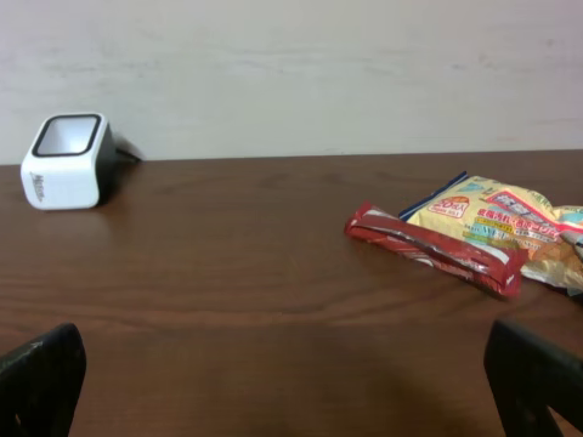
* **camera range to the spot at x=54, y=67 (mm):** 518
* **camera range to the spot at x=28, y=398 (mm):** 72
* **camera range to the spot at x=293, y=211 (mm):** 455
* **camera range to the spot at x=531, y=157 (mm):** 583
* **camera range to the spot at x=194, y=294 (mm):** 340
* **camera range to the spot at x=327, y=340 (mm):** 298
